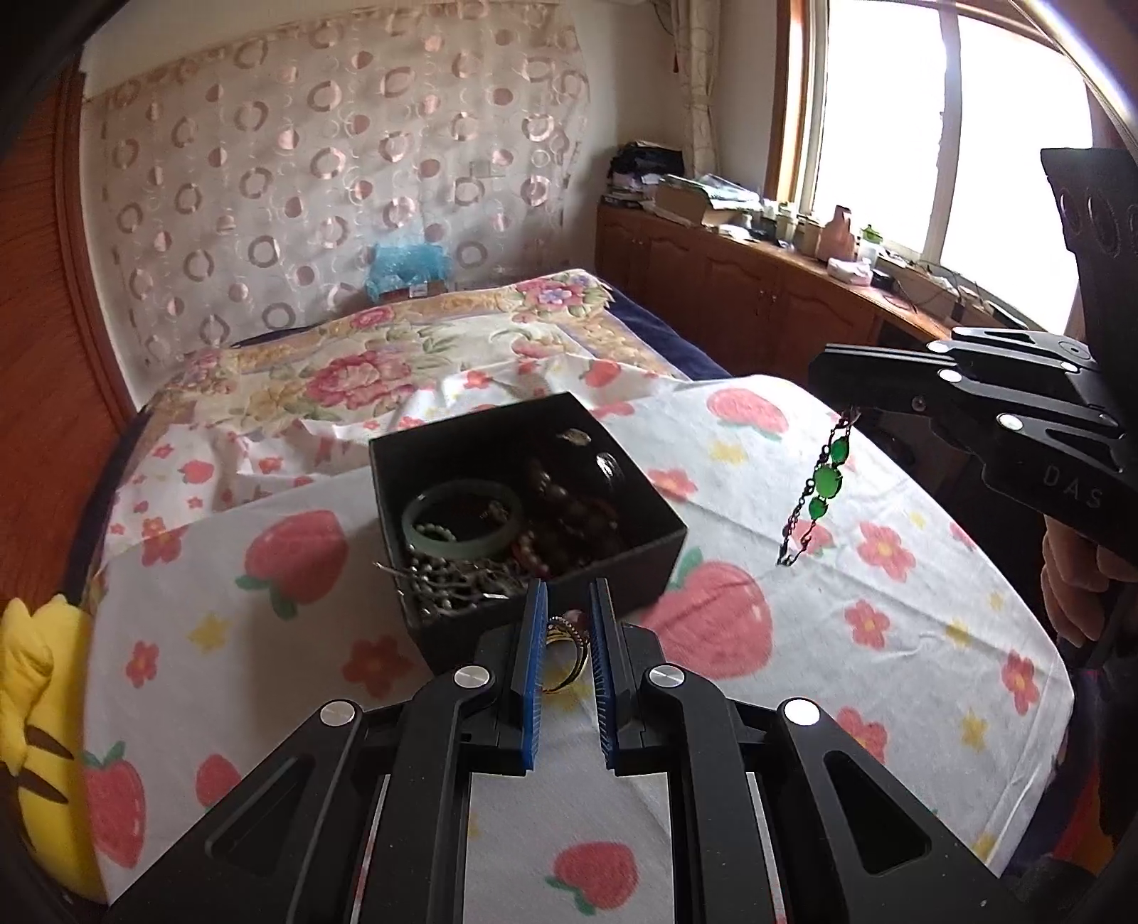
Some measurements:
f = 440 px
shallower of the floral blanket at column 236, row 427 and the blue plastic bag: the floral blanket
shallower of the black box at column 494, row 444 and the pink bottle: the black box
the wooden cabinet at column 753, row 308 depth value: 136.6 cm
